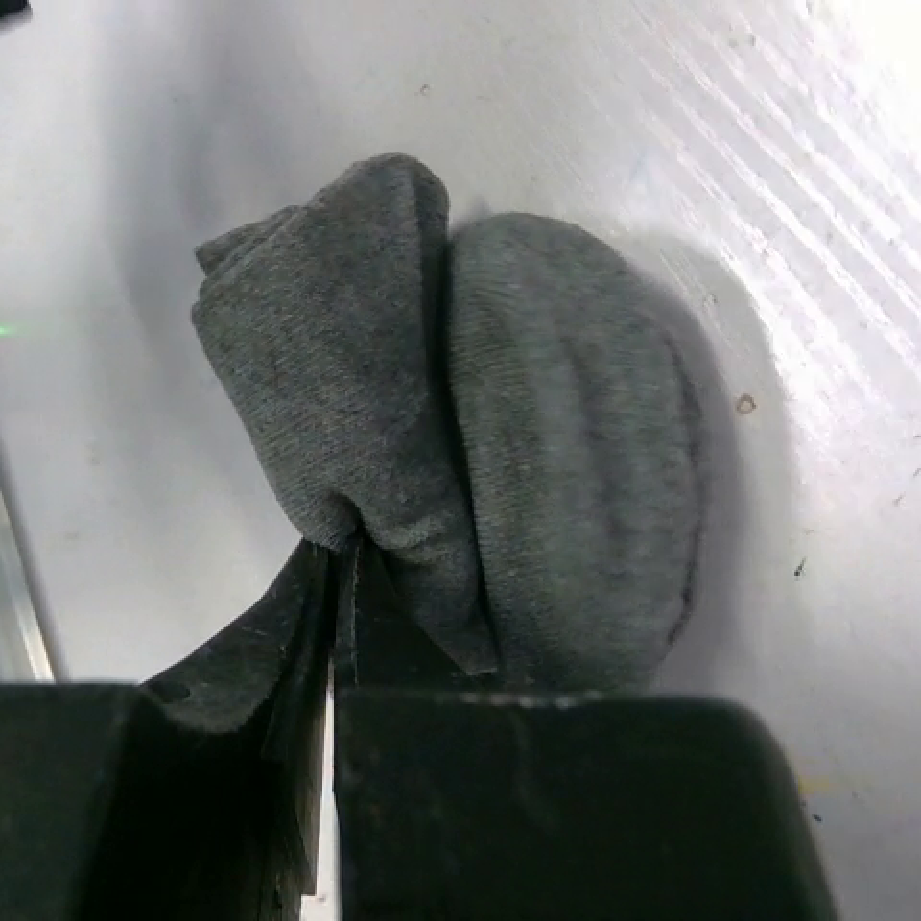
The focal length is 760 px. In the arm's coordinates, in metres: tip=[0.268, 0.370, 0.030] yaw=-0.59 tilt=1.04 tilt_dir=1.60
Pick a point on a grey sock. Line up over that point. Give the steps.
Grey sock: pixel (576, 411)
Where the gripper would land: (402, 537)
Offset right in the picture ≈ 0.052 m
Offset up in the picture ≈ 0.029 m
Picture right, in the arm's axes = (cos(yaw), sin(yaw)) = (cos(-0.59), sin(-0.59)) = (0.831, -0.556)
Picture up, in the arm's axes = (-sin(yaw), cos(yaw)) = (0.556, 0.831)
Move = offset right * picture right + offset up * picture up = 0.052 * (0.831, -0.556) + 0.029 * (0.556, 0.831) = (0.059, -0.005) m
Goal = tip + move = (0.268, 0.370) + (0.059, -0.005) = (0.327, 0.365) m
Length of the move = sqrt(0.059^2 + (-0.005)^2) = 0.059 m
Lined up to begin with (within 0.02 m)? 0.059 >= 0.02, so no
